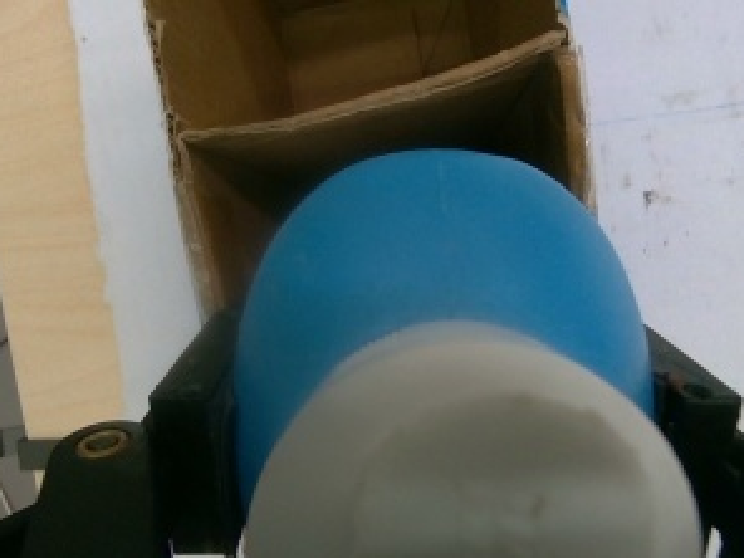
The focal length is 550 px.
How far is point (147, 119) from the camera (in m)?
0.308
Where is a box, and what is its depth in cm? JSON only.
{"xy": [310, 84], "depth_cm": 28.8}
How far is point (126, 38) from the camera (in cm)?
30.5
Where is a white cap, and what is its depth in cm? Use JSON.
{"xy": [473, 481], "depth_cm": 5.1}
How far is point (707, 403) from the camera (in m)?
0.071
